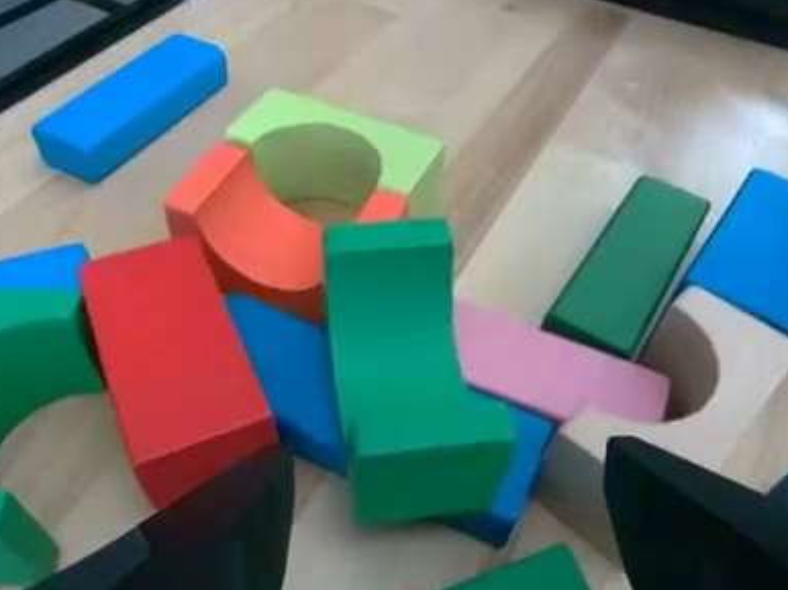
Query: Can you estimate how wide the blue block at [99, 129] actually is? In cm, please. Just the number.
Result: 2.9
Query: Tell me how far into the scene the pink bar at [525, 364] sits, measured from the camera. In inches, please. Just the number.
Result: 6.5
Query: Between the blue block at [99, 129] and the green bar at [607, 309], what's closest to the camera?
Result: green bar
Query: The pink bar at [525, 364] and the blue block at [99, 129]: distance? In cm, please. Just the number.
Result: 15.9
